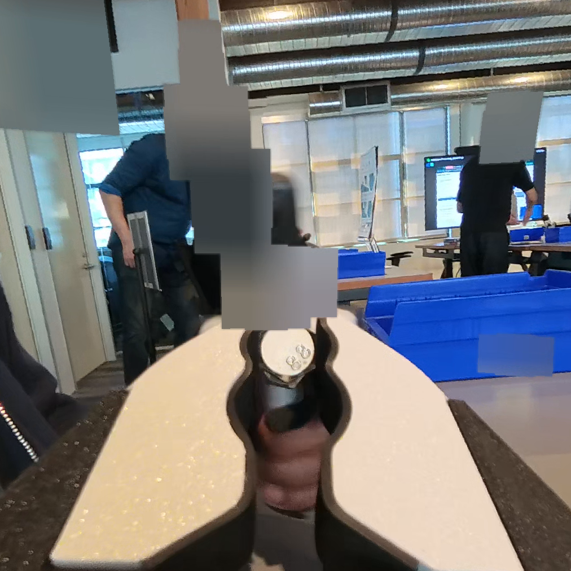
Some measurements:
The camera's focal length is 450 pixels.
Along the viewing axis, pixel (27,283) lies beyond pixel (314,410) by 2.89 m.
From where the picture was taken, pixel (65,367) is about 3.24 m away.
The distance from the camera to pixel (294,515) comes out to 0.27 m.
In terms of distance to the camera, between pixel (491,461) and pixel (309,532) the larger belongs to pixel (309,532).
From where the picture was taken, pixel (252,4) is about 4.99 m away.
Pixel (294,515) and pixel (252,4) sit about 5.54 m from each other.
